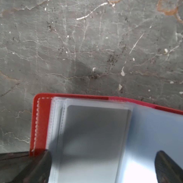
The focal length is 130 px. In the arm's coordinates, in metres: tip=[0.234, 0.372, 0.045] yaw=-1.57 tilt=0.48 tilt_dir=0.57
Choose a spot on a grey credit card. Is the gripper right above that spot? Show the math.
Grey credit card: at (97, 137)
Where the gripper would land: (106, 148)
Offset right in the image ~ -0.007 m
Offset up in the image ~ 0.010 m
Image right, in the arm's axes = (cos(yaw), sin(yaw)) = (cos(-1.57), sin(-1.57)) = (0.001, -1.000)
Image up, in the arm's axes = (-sin(yaw), cos(yaw)) = (1.000, 0.001)
Move = offset right * image right + offset up * image up = -0.007 * (0.001, -1.000) + 0.010 * (1.000, 0.001) = (0.010, 0.007) m
Target = tip + move = (0.234, 0.372) + (0.010, 0.007) = (0.244, 0.379) m
Distance to move = sqrt(0.010**2 + 0.007**2) = 0.012 m
Lined up (within 0.02 m)? 0.012 < 0.02, so yes
